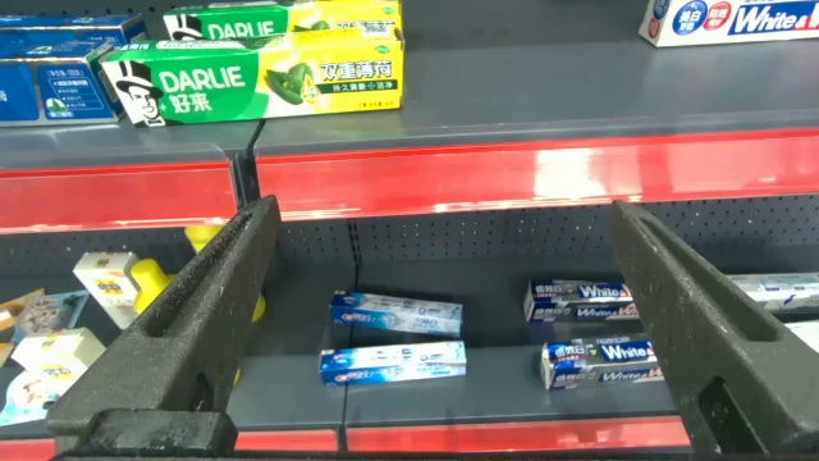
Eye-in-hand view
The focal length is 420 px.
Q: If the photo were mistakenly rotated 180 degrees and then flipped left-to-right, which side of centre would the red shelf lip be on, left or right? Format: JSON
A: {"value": "right"}
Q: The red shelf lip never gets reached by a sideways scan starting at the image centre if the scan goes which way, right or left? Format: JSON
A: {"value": "left"}
